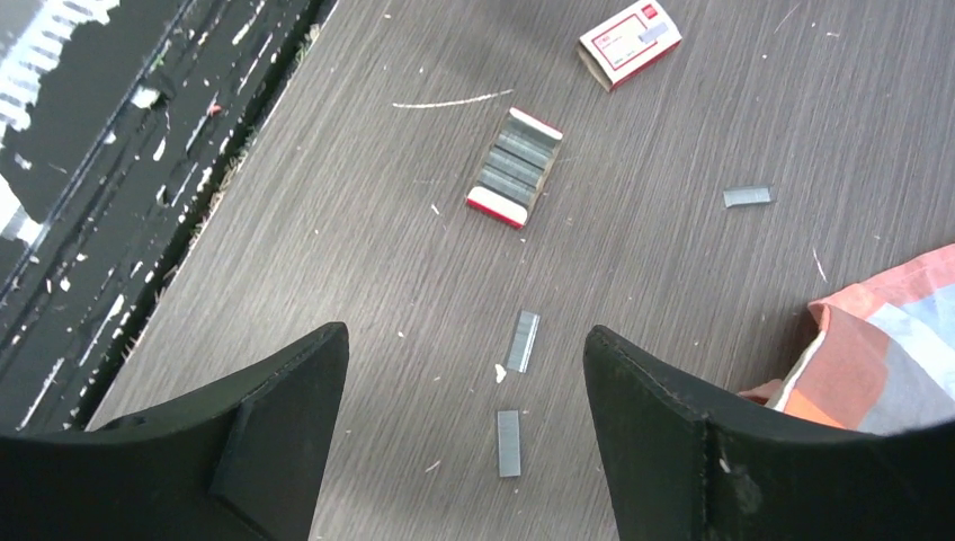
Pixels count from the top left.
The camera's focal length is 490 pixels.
(1) What's the remaining forward stroke to the strip @ <508, 422>? [cm] Number only.
Solution: 3.4
(2) How much farther forward along the gripper's axis is the small white-and-red box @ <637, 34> than the fingertips? [cm] Number only.
Solution: 25.7
(3) distance left right from fingers to the strip @ <508, 422>? [cm] Number only. Positive means right.
Solution: +2.4
(4) Estimate how far the small white-and-red box sits to the left or right of the gripper tips. [cm] Number only. Use signs: + is right.
Solution: +11.8
